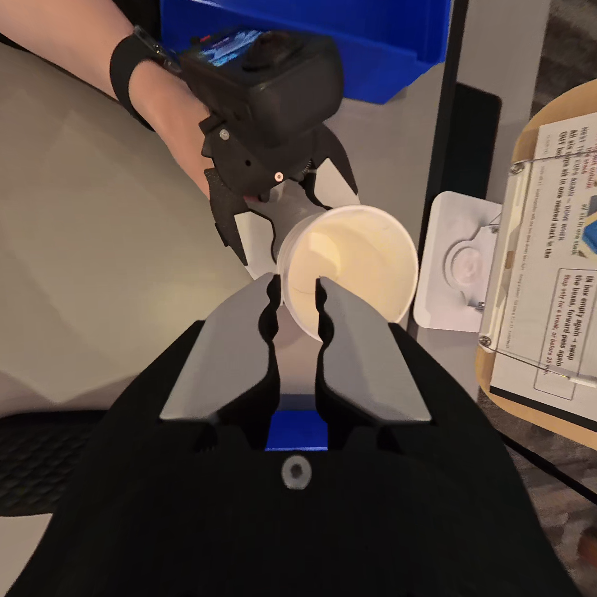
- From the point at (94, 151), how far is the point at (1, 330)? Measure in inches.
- Roughly 9.2 inches.
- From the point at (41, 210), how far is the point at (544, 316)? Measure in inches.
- Roughly 22.0 inches.
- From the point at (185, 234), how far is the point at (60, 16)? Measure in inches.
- Roughly 7.6 inches.
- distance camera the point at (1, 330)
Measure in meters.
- Maybe 0.292 meters.
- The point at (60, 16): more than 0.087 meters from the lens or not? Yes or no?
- Yes.
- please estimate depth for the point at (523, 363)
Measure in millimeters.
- Estimated at 269 millimeters.
